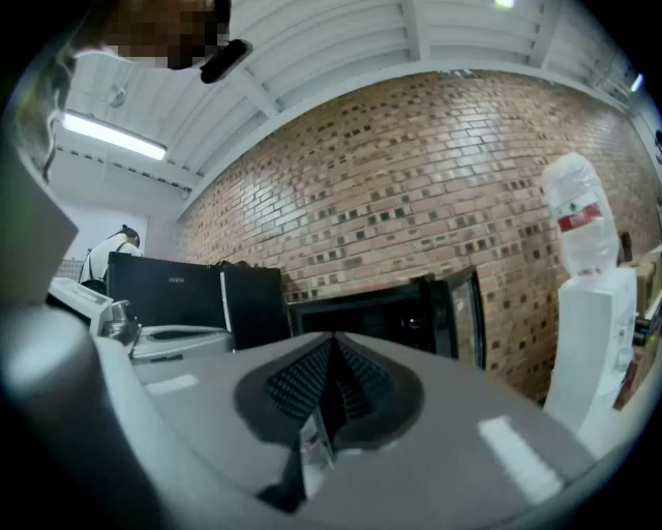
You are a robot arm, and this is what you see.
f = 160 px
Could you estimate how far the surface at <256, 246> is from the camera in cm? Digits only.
102.6
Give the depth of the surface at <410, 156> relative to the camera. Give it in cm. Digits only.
67.2
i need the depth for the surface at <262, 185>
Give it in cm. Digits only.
106.2
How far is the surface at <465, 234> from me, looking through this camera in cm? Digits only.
55.9
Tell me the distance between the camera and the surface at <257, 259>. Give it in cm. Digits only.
101.3
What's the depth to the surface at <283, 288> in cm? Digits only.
90.4
